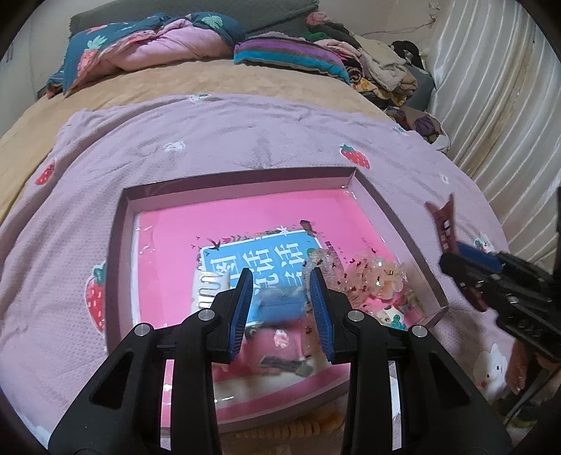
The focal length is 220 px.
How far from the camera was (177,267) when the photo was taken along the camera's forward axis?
185 mm

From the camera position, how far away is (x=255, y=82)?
0.61 metres

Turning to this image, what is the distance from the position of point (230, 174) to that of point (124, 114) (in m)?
0.32

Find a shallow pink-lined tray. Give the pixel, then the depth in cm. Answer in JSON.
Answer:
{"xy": [396, 224], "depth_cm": 24.1}

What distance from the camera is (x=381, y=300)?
203 millimetres

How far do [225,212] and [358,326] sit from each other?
196 millimetres

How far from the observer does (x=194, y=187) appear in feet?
0.73

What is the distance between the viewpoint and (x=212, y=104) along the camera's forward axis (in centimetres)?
39.7

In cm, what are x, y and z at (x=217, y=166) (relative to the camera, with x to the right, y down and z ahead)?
(-8.4, -7.6, 27.6)

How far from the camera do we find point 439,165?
475 millimetres

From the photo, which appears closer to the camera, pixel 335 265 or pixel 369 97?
pixel 335 265

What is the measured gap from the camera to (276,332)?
0.14m

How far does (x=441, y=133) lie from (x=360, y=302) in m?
1.68

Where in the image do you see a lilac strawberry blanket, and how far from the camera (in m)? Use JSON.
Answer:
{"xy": [245, 140], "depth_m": 0.330}

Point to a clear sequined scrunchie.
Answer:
(372, 277)

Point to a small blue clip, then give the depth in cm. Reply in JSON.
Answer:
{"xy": [281, 308], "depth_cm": 16.2}

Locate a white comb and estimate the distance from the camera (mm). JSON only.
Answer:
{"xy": [209, 285], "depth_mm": 143}

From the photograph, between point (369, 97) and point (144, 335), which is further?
point (369, 97)

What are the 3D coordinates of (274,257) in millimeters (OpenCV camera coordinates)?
(-5, 33, 211)

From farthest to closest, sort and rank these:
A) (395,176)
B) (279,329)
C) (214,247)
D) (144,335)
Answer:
1. (395,176)
2. (214,247)
3. (279,329)
4. (144,335)

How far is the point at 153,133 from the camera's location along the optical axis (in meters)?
0.30

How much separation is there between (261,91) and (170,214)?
0.50m
